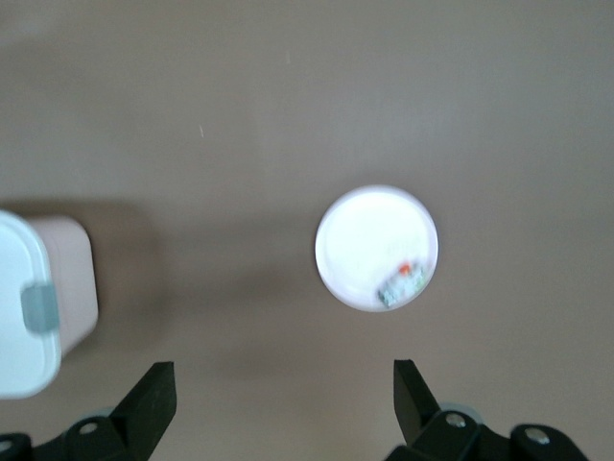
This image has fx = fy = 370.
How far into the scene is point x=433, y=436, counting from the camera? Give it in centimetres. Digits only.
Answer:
9.8
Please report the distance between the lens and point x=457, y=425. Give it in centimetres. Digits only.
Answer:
10.1
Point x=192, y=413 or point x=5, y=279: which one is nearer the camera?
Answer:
point x=5, y=279
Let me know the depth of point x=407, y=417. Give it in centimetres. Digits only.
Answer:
13.0
